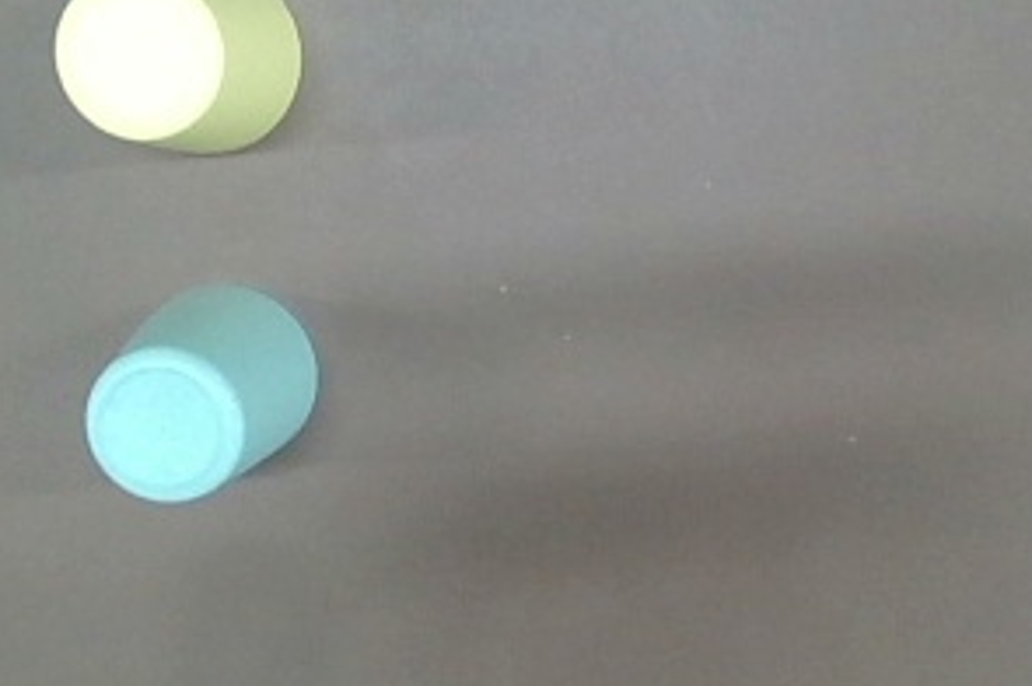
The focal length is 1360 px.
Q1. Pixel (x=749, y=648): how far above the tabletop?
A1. 0.0 cm

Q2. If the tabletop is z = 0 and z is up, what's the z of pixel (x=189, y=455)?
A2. 9.1 cm

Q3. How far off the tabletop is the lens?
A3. 54.0 cm

